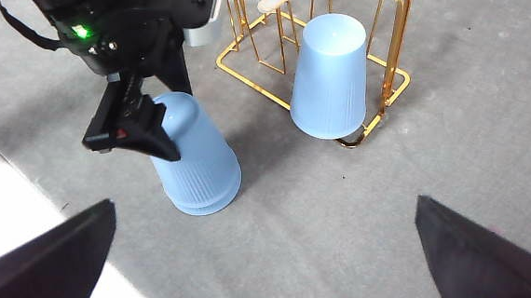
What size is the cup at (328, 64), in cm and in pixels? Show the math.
True span ~ 12.3 cm
Endpoints: (327, 139), (330, 14)
Span in pixels = sqrt((330 - 327)**2 + (139 - 14)**2) = 125 px
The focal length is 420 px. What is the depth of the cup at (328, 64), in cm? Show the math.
Distance = focal length * true span / span in pixels = 420 * 12.3 / 125 = 41.3 cm
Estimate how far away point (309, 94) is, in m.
0.396
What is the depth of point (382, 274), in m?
0.392
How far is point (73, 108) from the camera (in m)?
0.558
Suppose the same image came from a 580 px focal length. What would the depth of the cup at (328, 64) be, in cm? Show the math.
Distance = focal length * true span / span in pixels = 580 * 12.3 / 125 = 57.1 cm
